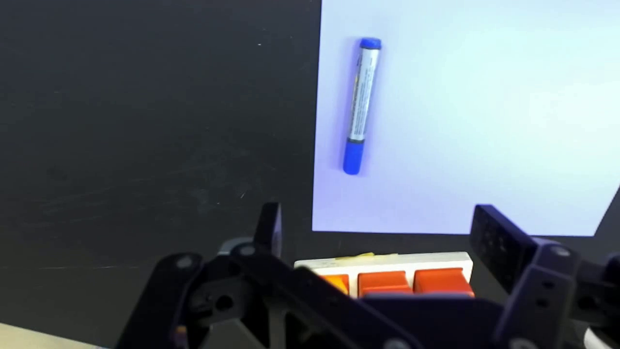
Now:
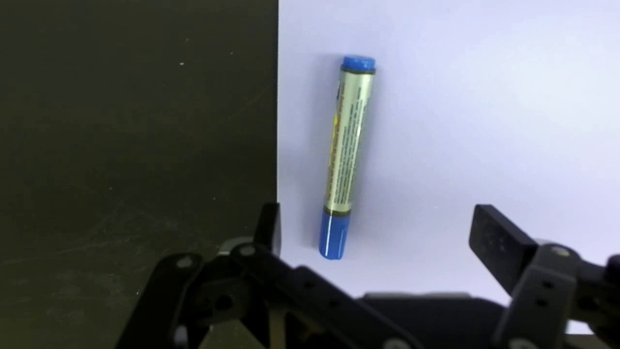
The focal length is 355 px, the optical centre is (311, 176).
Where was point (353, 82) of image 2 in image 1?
[367, 54]
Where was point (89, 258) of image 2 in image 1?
[188, 177]
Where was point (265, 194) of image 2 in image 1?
[307, 131]
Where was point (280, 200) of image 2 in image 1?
[317, 135]
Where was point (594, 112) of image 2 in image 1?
[524, 73]
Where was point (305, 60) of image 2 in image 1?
[337, 41]
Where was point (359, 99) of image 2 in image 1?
[371, 65]
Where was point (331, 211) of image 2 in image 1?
[352, 140]
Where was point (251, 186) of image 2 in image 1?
[299, 126]
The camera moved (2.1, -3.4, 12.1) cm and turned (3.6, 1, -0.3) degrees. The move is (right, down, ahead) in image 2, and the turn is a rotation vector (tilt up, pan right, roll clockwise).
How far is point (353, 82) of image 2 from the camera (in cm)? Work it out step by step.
In image 1: (367, 54)
Lens distortion: small
With the camera's turn undone = (367, 54) rotated by (-3.6, -1, 0.3) degrees = (360, 79)
Disparity in x = 360 - 353 = 7 px, too small to triangulate
Depth: about 18.0 cm
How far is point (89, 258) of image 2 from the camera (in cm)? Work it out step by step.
In image 1: (188, 177)
Lens distortion: small
With the camera's turn undone = (188, 177) rotated by (-3.6, -1, 0.3) degrees = (181, 199)
Disparity in x = 181 - 89 = 92 px
Pixels from centre = 181 - 311 = -130 px
Depth = (focal length * move right - pixels from centre * move ahead) / disparity = (355 * 2.1 - (-130) * 12.1) / 92 = (745.5 - (-1573)) / 92 = 2318.5 / 92 = 25.2 cm
